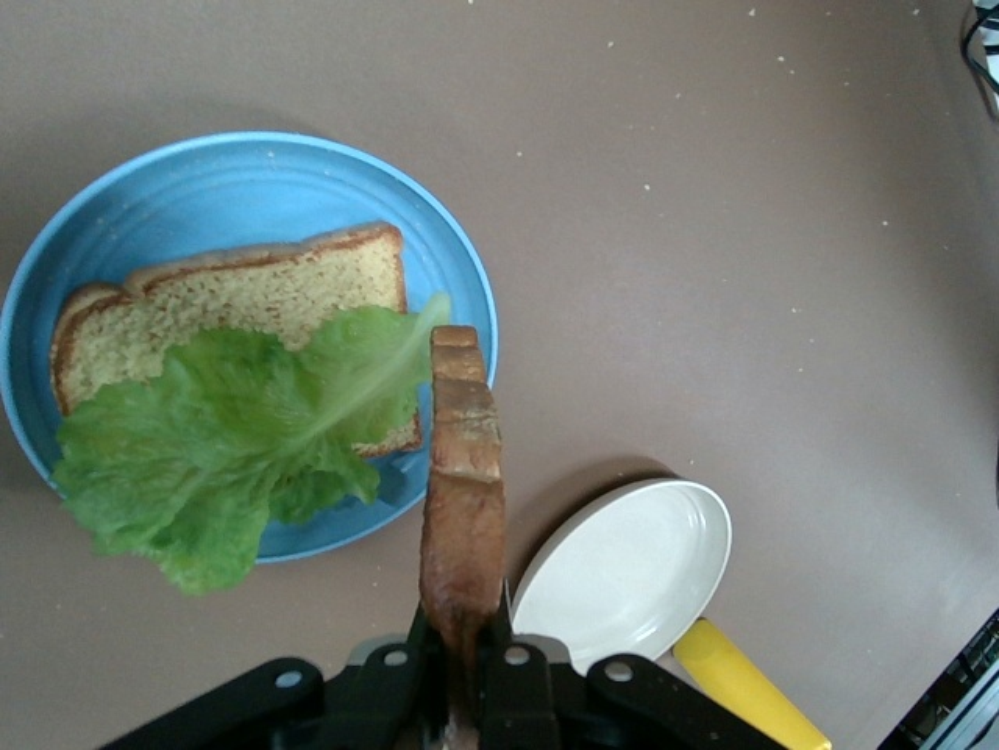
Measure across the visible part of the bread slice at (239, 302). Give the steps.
Physical span ≈ 13.6 cm
Opposite edges: (50, 356), (400, 257)
Span in pixels = √((400 - 50)² + (356 - 257)²) = 364 px
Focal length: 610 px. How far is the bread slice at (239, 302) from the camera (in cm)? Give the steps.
Distance = focal length · physical span / span in pixels = 610 · 13.6 / 364 = 22.8 cm
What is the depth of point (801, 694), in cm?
76.4
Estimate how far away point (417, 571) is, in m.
0.375
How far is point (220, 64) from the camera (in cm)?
22.4
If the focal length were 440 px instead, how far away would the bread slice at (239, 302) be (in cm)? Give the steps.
Distance = focal length · physical span / span in pixels = 440 · 13.6 / 364 = 16.4 cm
